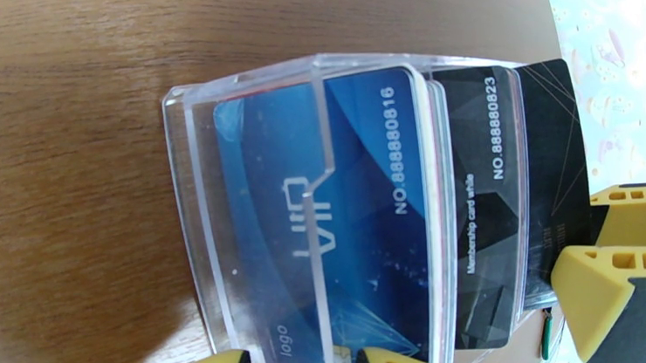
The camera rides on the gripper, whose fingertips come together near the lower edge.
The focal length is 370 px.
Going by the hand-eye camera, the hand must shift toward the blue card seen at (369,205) up.
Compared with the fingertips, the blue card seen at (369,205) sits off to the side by 0.010 m right.
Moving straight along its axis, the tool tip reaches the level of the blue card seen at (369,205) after 0.008 m.
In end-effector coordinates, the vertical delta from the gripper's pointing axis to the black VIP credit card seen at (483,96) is 0.064 m up.
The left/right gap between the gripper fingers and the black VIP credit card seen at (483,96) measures 0.041 m right.
